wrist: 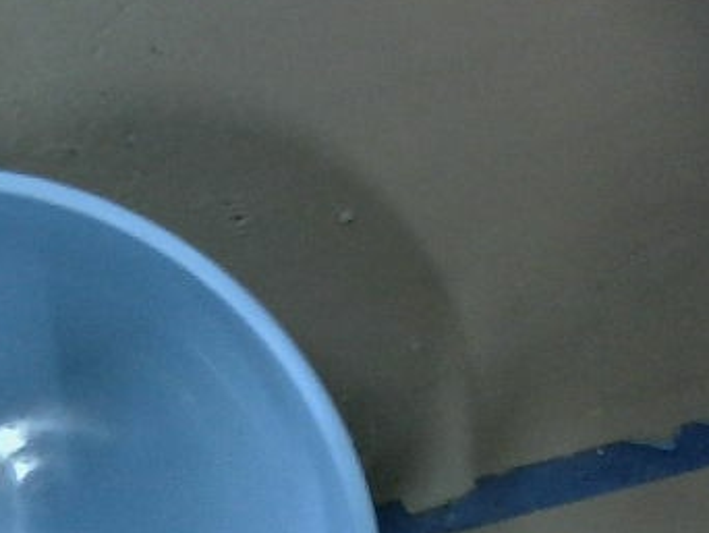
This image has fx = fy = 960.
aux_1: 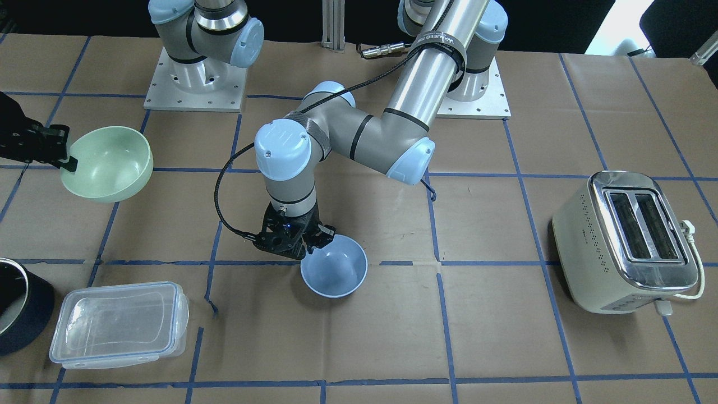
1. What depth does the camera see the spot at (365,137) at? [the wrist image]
7.8 inches
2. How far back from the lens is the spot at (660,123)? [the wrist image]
7.8 inches
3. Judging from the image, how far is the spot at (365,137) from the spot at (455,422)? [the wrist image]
2.4 inches
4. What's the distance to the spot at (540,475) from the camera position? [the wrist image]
7.9 inches
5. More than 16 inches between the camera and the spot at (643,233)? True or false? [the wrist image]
false
